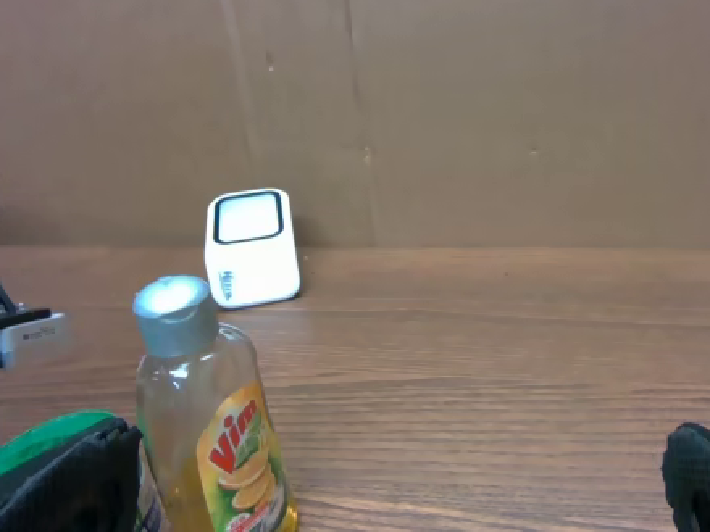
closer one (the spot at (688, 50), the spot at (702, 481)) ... the spot at (702, 481)
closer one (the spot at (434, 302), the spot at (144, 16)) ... the spot at (434, 302)
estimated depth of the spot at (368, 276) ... 23.0 inches
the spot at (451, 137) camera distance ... 22.8 inches
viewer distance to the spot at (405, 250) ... 25.1 inches
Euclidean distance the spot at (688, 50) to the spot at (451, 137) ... 9.9 inches
